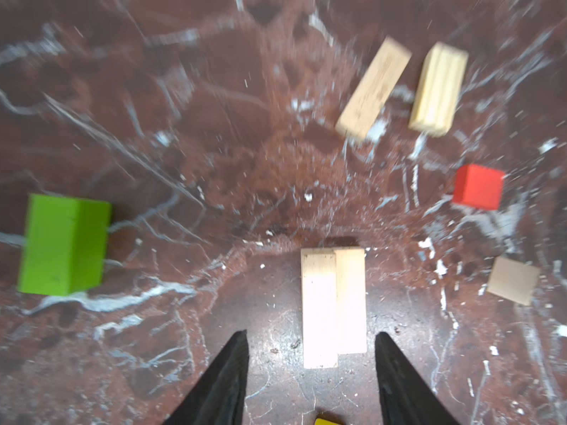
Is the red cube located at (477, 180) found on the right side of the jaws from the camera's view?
yes
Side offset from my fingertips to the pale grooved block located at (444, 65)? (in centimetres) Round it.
right by 11
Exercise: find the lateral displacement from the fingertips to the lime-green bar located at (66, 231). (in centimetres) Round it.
left by 16
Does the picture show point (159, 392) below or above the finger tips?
below
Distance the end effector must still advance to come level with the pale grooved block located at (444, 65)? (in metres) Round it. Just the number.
0.16
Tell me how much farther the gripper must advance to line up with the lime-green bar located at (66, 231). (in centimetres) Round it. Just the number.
8
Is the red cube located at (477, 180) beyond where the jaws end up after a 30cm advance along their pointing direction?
no
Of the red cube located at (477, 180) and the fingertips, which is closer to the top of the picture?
the red cube located at (477, 180)
